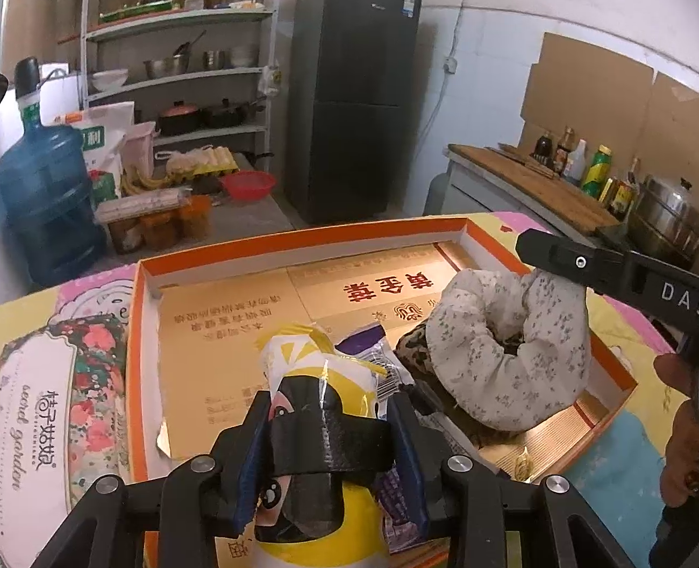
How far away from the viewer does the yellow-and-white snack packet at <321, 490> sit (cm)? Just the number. 7.4
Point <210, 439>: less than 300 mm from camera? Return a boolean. True
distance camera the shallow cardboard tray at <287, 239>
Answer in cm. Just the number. 25.2
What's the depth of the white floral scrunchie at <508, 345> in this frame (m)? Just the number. 0.168
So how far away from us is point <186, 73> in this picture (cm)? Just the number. 134.4
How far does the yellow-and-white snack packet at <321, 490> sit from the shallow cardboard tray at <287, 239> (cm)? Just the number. 20.2
